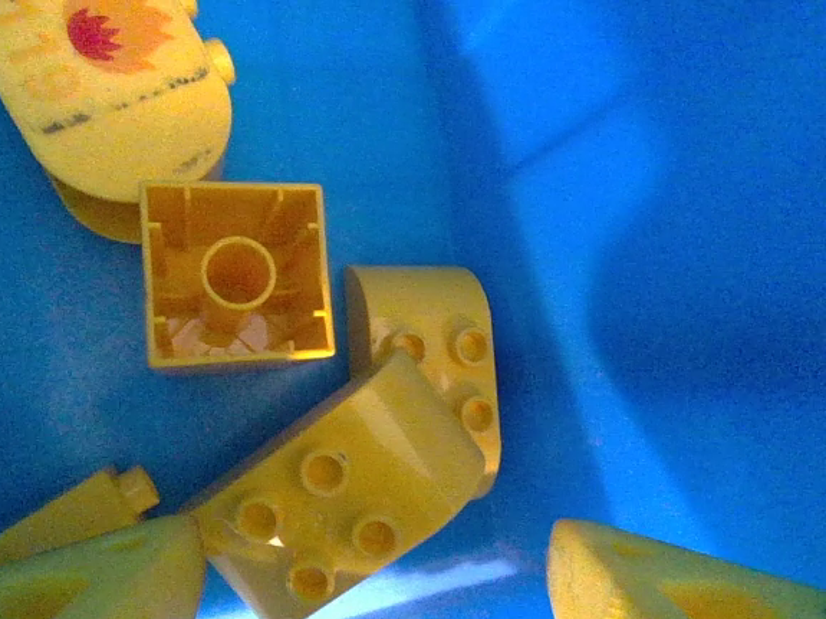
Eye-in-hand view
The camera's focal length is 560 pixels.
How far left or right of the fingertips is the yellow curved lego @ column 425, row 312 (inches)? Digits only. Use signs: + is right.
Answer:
+0.5
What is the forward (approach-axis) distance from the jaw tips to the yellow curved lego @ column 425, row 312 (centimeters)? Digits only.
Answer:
5.5
